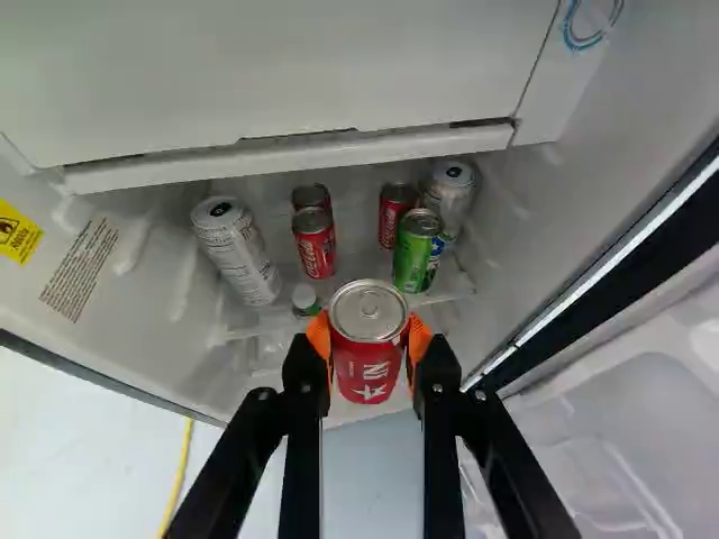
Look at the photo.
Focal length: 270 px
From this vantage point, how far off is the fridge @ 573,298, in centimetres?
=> I'd estimate 25.2 centimetres.
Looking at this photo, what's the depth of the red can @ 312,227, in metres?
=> It's about 0.362 metres away.
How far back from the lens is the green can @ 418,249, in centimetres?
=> Estimated at 34.3 centimetres.
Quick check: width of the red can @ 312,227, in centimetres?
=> Close to 5.2 centimetres.
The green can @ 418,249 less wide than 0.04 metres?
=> no
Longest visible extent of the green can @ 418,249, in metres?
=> 0.120 metres end to end.
